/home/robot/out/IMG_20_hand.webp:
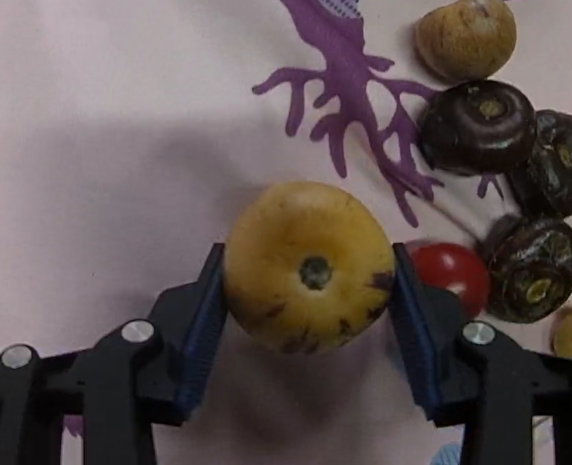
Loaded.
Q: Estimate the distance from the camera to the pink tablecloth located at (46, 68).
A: 13.3 cm.
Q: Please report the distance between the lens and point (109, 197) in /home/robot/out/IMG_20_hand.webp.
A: 13.5 cm.
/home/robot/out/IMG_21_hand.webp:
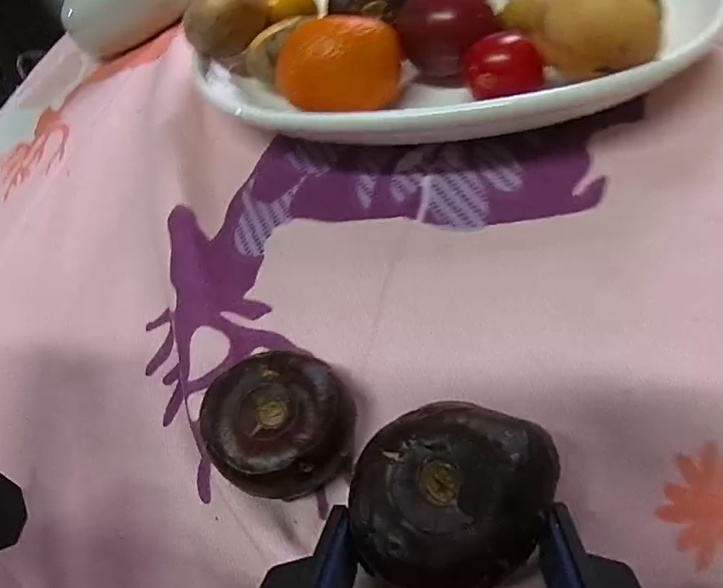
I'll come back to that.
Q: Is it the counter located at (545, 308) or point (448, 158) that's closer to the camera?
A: The counter located at (545, 308).
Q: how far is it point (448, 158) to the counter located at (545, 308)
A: 7.1 cm.
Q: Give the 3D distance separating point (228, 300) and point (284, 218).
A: 3.7 cm.
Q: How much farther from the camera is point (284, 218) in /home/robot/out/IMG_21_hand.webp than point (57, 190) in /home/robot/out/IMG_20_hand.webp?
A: 6.2 cm.
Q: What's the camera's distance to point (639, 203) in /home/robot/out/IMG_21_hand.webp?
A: 15.2 cm.
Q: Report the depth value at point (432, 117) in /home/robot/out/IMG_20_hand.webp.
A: 13.9 cm.
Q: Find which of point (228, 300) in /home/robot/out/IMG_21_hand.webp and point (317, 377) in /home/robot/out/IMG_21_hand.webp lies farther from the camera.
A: Point (228, 300) in /home/robot/out/IMG_21_hand.webp.
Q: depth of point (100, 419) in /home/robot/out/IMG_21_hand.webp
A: 18.0 cm.
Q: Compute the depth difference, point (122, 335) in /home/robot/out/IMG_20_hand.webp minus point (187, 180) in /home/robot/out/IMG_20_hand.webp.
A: -5.7 cm.
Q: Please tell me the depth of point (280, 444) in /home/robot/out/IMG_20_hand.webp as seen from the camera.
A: 13.6 cm.
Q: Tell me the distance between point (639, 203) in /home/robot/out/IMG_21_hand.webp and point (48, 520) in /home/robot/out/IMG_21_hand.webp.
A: 24.5 cm.
